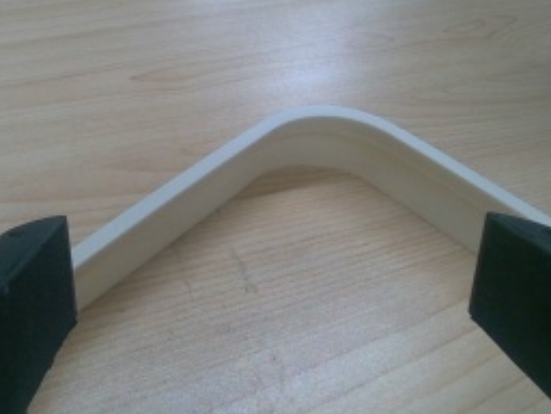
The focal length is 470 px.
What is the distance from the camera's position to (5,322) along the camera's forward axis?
0.210ft

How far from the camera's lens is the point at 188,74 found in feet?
0.774

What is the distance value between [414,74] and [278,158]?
0.114 meters

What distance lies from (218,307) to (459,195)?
9.8 centimetres

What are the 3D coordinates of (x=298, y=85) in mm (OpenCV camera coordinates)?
(11, -63, 244)

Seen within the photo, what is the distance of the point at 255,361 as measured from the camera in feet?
0.497

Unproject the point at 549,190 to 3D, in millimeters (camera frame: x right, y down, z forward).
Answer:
(124, -7, 227)

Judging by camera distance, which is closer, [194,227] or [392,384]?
[392,384]

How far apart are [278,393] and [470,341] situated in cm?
7.1

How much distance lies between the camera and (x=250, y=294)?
0.166 meters

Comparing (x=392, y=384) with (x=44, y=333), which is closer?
(x=44, y=333)

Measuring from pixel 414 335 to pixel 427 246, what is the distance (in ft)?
0.131

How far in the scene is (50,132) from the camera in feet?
0.643

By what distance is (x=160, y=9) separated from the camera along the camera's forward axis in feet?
0.877

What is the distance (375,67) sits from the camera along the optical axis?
0.870 feet

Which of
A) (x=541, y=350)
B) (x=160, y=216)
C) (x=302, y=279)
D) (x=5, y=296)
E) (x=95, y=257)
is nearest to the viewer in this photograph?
(x=5, y=296)

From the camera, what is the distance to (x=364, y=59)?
0.268 m

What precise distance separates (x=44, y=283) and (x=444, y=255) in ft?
0.515

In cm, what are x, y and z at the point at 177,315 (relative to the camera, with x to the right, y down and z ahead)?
(-3.3, 3.7, 15.6)

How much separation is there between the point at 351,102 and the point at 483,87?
0.080 metres

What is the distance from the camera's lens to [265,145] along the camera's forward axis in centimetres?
17.6

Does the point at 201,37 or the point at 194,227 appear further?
the point at 201,37

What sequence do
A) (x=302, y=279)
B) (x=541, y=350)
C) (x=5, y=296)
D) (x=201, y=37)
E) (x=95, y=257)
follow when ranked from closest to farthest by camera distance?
(x=5, y=296) → (x=541, y=350) → (x=95, y=257) → (x=302, y=279) → (x=201, y=37)
